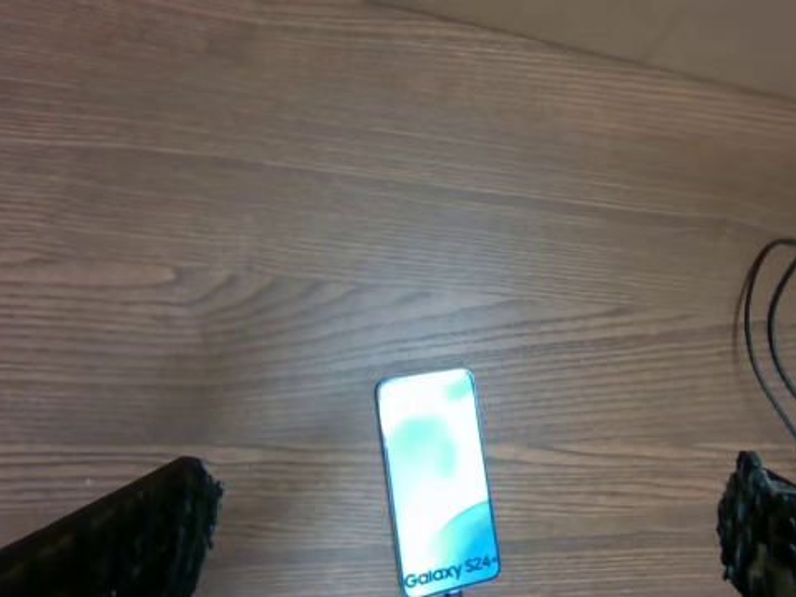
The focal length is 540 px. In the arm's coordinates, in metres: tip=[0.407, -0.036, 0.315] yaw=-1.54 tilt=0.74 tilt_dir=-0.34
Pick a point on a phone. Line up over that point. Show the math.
Phone: at (428, 403)
Going straight down, the gripper lands at: (335, 436)
Offset right in the image ~ 0.068 m
Offset up in the image ~ 0.024 m
Image right, in the arm's axes = (cos(yaw), sin(yaw)) = (cos(-1.54), sin(-1.54)) = (0.031, -1.000)
Image up, in the arm's axes = (-sin(yaw), cos(yaw)) = (1.000, 0.031)
Move = offset right * image right + offset up * image up = 0.068 * (0.031, -1.000) + 0.024 * (1.000, 0.031) = (0.026, -0.067) m
New position = tip + move = (0.407, -0.036) + (0.026, -0.067) = (0.433, -0.103) m
Distance to move = sqrt(0.026**2 + (-0.067)**2) = 0.072 m
Lined up already (within 0.02 m)? 0.072 >= 0.02, so no
